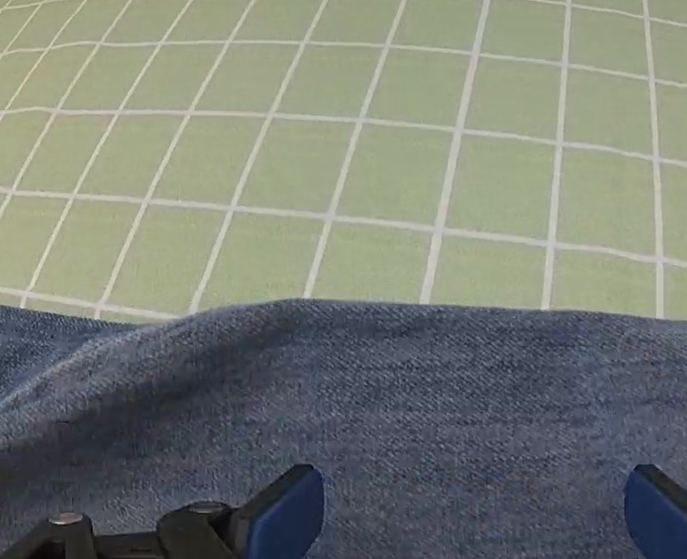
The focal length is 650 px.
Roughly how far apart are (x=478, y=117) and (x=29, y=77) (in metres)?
0.233

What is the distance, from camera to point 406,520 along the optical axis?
164 millimetres

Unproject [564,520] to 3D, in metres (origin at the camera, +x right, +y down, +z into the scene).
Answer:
(0.057, 0.064, 0.157)

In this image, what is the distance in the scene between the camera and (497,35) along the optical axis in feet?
0.871

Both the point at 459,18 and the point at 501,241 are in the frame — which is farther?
the point at 459,18

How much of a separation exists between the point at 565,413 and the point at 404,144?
0.389 ft

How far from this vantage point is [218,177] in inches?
9.64

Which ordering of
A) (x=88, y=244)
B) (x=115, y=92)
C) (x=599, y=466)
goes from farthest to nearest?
1. (x=115, y=92)
2. (x=88, y=244)
3. (x=599, y=466)

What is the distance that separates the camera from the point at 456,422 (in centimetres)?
17.3

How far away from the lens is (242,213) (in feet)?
0.768

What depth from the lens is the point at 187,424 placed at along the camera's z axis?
17.7 centimetres

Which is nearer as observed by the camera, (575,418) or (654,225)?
(575,418)

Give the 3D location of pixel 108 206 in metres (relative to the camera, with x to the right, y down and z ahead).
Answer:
(-0.095, -0.030, 0.248)

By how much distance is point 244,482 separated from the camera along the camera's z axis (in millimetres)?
173

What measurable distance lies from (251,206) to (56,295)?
0.082m

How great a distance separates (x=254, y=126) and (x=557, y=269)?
132 millimetres

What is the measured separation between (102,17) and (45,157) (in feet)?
0.327

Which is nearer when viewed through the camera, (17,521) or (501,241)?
(17,521)

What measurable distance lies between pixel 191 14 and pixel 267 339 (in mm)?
203

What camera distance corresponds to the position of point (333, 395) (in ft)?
0.594

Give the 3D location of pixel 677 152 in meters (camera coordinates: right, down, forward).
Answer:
(0.126, -0.051, 0.222)

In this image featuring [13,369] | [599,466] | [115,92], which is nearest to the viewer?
[599,466]

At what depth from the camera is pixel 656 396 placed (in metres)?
0.165
